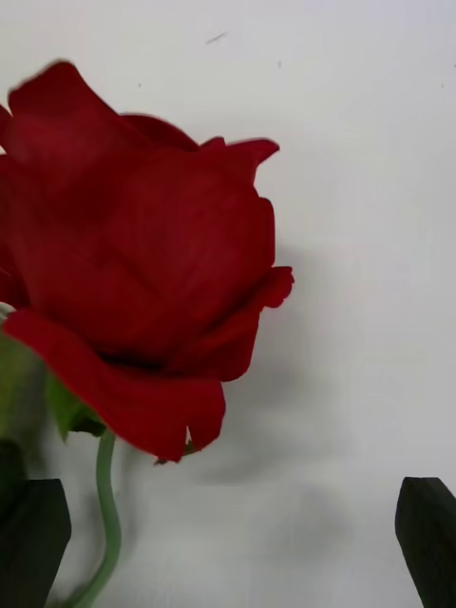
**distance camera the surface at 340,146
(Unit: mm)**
146 millimetres

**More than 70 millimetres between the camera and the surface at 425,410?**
yep

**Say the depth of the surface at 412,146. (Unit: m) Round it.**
0.15 metres

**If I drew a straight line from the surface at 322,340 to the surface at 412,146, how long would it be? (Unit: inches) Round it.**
3 inches

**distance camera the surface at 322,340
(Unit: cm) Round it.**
13 centimetres

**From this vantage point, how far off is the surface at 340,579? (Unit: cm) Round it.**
12 centimetres

